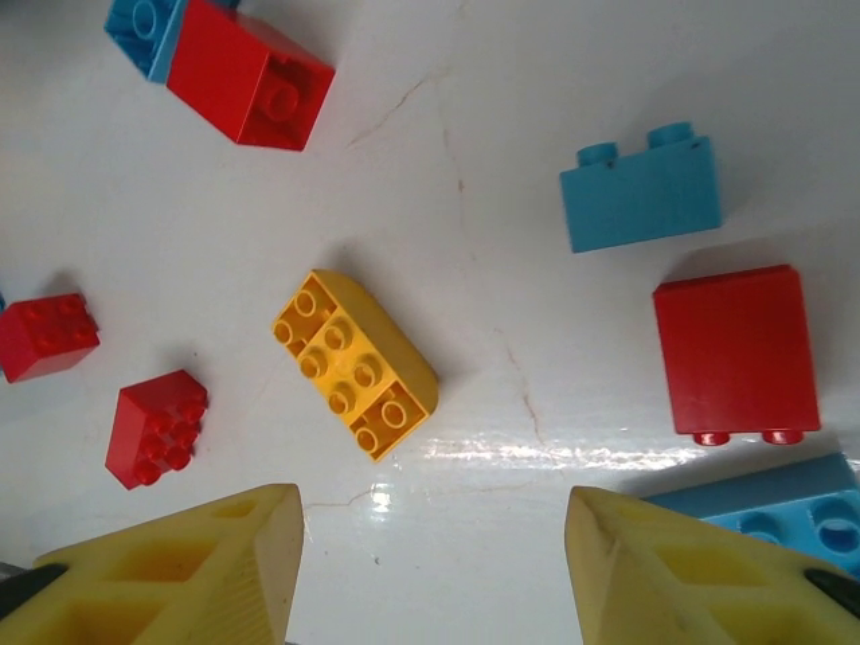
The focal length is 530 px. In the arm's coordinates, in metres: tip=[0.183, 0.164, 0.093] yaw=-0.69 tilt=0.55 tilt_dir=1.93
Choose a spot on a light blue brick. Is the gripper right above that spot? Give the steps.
Light blue brick: pixel (655, 194)
Spot straight below the gripper: (558, 383)
Offset right in the image ≈ 0.026 m
Offset up in the image ≈ 0.056 m
Image right, in the arm's axes = (cos(yaw), sin(yaw)) = (cos(-0.69), sin(-0.69)) = (0.771, -0.637)
Image up, in the arm's axes = (-sin(yaw), cos(yaw)) = (0.637, 0.771)
Move = offset right × image right + offset up × image up = 0.026 × (0.771, -0.637) + 0.056 × (0.637, 0.771) = (0.056, 0.027) m
Goal = tip + move = (0.183, 0.164) + (0.056, 0.027) = (0.239, 0.191) m
Distance to move = √(0.056² + 0.027²) = 0.062 m
Lined up (within 0.02 m)? 0.062 ≥ 0.02, so no
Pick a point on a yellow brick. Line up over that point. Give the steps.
Yellow brick: pixel (347, 346)
Spot straight below the gripper: (558, 383)
Offset right in the image ≈ -0.066 m
Offset up in the image ≈ 0.009 m
Image right, in the arm's axes = (cos(yaw), sin(yaw)) = (cos(-0.69), sin(-0.69)) = (0.771, -0.637)
Image up, in the arm's axes = (-sin(yaw), cos(yaw)) = (0.637, 0.771)
Move = offset right × image right + offset up × image up = -0.066 × (0.771, -0.637) + 0.009 × (0.637, 0.771) = (-0.045, 0.049) m
Goal = tip + move = (0.183, 0.164) + (-0.045, 0.049) = (0.138, 0.213) m
Distance to move = √((-0.045)² + 0.049²) = 0.067 m
Lined up before moving (within 0.02 m)? 0.067 ≥ 0.02, so no
